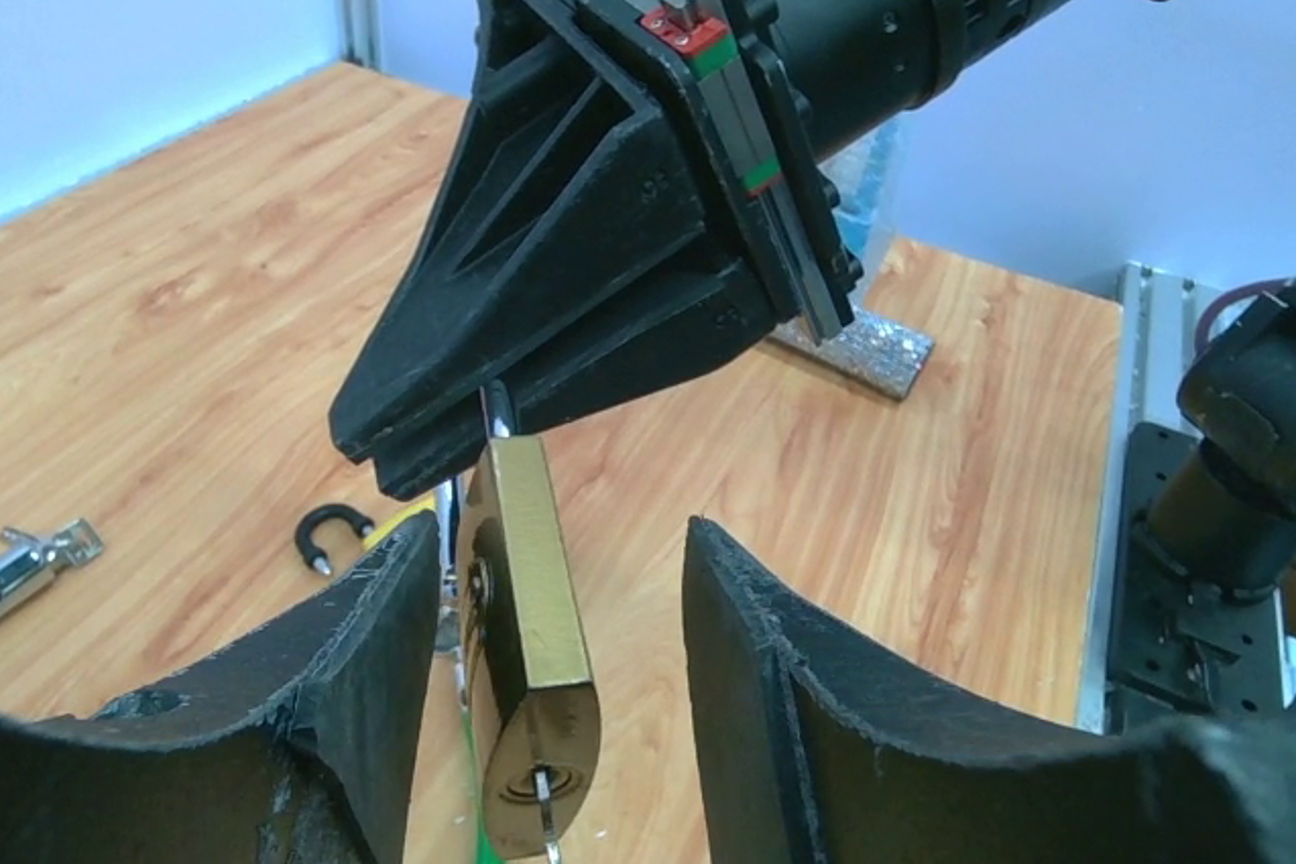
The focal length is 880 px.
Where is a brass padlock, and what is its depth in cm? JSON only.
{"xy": [521, 637], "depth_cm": 11.4}
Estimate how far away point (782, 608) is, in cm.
10.2
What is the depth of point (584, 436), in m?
0.492
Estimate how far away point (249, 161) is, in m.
0.687
